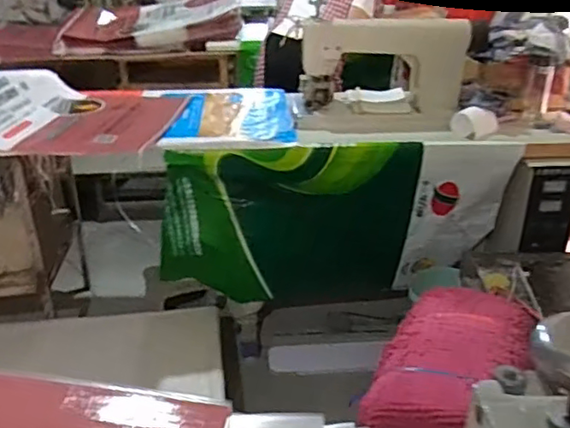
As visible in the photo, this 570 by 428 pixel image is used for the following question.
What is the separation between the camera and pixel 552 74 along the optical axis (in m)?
1.623

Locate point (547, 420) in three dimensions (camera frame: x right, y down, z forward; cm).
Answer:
(13.3, 10.4, 30.7)

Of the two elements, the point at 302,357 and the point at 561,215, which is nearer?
the point at 561,215

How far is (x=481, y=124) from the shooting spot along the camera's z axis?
1.623m

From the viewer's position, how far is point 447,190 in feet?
5.282

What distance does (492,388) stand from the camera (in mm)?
333

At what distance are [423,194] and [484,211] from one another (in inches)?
8.03

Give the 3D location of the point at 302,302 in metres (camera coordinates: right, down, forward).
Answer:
(0.057, 0.279, 1.915)

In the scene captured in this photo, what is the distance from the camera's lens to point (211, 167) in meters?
1.521

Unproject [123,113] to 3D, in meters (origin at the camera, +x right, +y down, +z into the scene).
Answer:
(-0.448, -0.279, 1.684)

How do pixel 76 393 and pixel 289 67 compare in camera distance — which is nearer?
pixel 76 393

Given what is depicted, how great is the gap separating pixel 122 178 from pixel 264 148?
1.173 m

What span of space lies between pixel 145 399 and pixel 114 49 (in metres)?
2.240

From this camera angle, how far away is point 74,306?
2.039 m

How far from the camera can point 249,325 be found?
189.6 centimetres

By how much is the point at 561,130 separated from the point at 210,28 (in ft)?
5.312

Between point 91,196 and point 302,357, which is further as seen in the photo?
point 91,196

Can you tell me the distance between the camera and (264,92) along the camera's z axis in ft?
6.273

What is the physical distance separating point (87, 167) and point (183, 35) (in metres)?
0.741

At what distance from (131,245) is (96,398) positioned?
1671 mm

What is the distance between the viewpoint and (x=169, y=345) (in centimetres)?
166.8

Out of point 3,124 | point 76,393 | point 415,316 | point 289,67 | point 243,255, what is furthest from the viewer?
point 289,67

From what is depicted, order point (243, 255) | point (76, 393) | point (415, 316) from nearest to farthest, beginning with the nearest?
1. point (76, 393)
2. point (415, 316)
3. point (243, 255)
